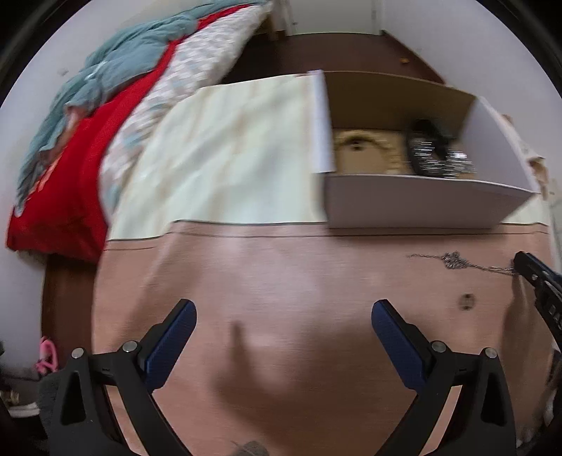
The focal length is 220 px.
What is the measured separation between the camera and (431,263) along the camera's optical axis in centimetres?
14.3

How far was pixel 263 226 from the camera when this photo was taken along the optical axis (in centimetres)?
17.8

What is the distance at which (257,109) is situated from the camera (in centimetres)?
23.1

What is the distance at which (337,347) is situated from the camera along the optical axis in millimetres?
136

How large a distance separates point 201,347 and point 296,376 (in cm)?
7.8

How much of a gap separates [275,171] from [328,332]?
144 millimetres

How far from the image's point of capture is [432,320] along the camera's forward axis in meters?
0.127

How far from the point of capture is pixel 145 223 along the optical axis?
0.662 ft

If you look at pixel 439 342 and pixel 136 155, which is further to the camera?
pixel 136 155

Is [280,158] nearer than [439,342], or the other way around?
[439,342]

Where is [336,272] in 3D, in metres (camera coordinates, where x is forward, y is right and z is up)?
(0.155, 0.040, -0.025)

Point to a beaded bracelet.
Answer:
(354, 147)

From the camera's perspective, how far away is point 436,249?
145 millimetres

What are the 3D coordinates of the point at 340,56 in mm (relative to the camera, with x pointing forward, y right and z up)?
(1088, 412, 1293)

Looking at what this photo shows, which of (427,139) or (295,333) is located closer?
(295,333)

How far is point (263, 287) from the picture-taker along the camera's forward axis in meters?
0.160
